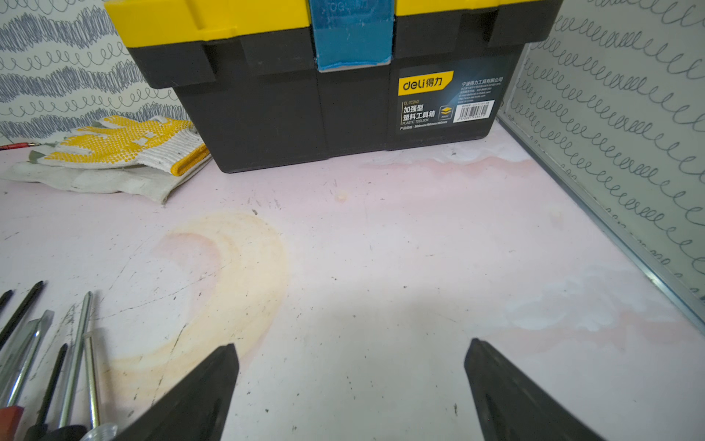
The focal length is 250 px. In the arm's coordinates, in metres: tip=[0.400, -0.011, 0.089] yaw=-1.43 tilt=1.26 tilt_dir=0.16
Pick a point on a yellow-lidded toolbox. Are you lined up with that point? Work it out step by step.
Yellow-lidded toolbox: pixel (304, 94)
Spot straight below the gripper: (356, 402)
Gap right in the image ~ -0.044 m
Gap up in the image ~ 0.210 m
Image right, in the arm's axes = (cos(yaw), sin(yaw)) = (cos(-1.43), sin(-1.43)) = (0.140, -0.990)
Image up, in the arm's axes = (-sin(yaw), cos(yaw)) = (0.990, 0.140)
Move = gap right * image right + gap up * image up = -0.044 * (0.140, -0.990) + 0.210 * (0.990, 0.140) = (0.202, 0.073) m
New position = tip + move = (0.400, -0.011) + (0.202, 0.073) = (0.602, 0.062) m
Length of the move = sqrt(0.202**2 + 0.073**2) = 0.215 m
Lined up (within 0.02 m)? 0.215 >= 0.02, so no
